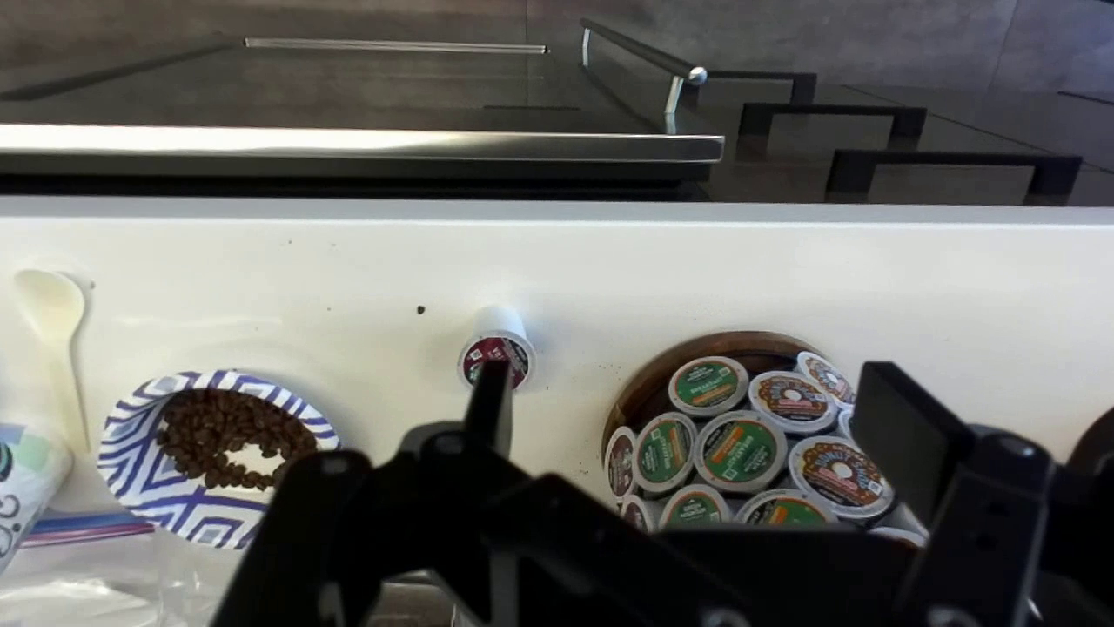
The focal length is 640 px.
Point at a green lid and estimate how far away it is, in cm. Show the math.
Pixel: (740, 452)
Edge pixels: (705, 426), (774, 479)
Span in pixels = sqrt((774 - 705)^2 + (479 - 426)^2) = 87 px
Real span: about 4.9 cm
Depth = focal length * real span / span in pixels = 640 * 4.9 / 87 = 36.0 cm
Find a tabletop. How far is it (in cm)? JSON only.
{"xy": [957, 287], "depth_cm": 44.4}
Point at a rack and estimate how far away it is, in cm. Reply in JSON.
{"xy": [648, 394], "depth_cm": 43.9}
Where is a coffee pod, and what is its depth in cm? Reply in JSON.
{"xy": [498, 329], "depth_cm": 38.1}
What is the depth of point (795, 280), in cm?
43.0
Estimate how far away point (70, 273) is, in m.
0.38
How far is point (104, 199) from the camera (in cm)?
39.0
